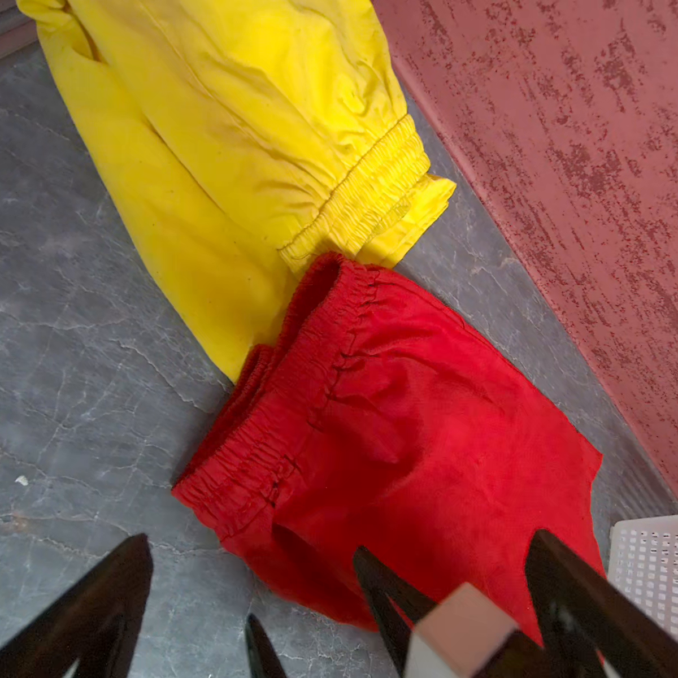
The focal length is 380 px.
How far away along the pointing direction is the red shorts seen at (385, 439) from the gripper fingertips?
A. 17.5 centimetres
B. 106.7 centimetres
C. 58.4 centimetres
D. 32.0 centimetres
A.
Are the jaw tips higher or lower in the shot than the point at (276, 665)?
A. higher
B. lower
A.
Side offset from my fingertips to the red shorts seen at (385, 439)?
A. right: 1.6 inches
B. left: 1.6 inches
A.
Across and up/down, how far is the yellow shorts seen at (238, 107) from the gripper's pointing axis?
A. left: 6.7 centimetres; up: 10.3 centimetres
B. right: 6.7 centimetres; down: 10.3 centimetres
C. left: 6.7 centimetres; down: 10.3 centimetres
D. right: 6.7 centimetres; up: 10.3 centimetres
A.
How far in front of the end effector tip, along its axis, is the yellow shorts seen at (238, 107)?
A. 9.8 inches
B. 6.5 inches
A.
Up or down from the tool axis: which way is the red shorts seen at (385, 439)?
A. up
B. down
B.
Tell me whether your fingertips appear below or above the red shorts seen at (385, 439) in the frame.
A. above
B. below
B.
